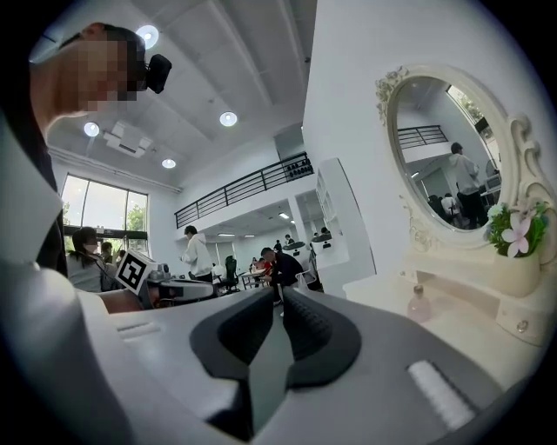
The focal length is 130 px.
1. closer one? the point at (265, 235) / the point at (222, 213)
point at (222, 213)
2. I want to know how far the point at (204, 184) is from the camera. (in feet) Roughly is fine.
17
3. Give an estimate of the distance between the point at (265, 235) and the point at (299, 257). (in feet) Roughly is fine.
12
